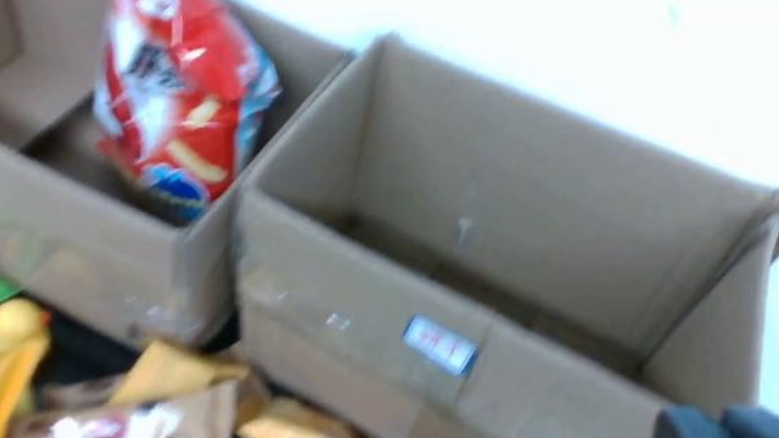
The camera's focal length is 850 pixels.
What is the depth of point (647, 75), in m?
0.53
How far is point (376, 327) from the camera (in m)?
0.47
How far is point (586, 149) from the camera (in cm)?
56.0
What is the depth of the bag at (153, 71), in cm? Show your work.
Actual span ~ 12.0 cm
Edges: (97, 120), (225, 9)
Apparent span = sqrt((225 - 97)**2 + (120 - 9)**2) = 169 px
Depth = focal length * actual span / apparent span = 850 * 12.0 / 169 = 60.4 cm
